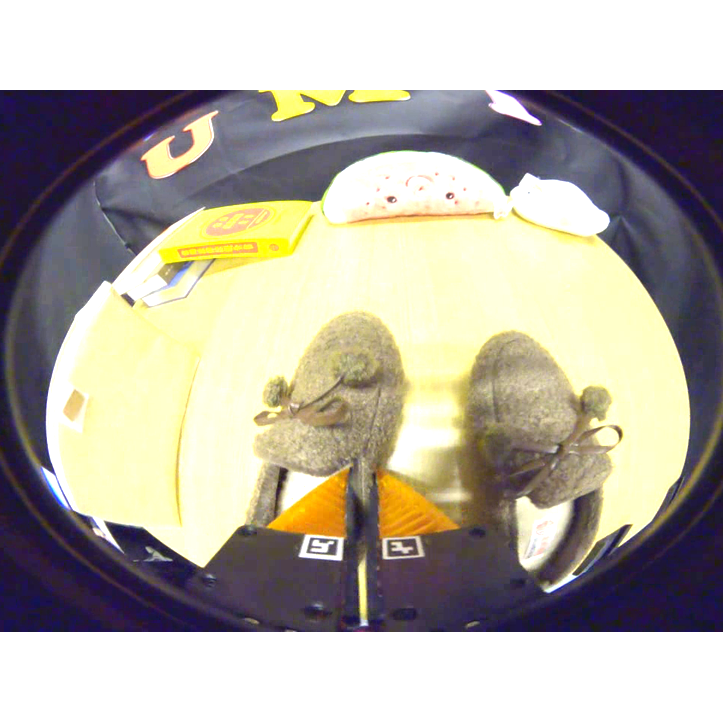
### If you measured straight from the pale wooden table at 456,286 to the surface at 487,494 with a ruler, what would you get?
23.6 cm.

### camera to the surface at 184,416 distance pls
21.3 cm.

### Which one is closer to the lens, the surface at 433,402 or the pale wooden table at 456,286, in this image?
The surface at 433,402.

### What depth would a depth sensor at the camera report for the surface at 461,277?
25.1 cm.

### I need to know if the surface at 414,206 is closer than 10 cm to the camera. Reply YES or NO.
NO.

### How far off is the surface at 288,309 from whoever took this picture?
26.4 cm.

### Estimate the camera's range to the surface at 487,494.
13.0 cm.

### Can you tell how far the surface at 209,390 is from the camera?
22.3 cm.

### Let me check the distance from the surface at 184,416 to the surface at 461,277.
36.9 cm.

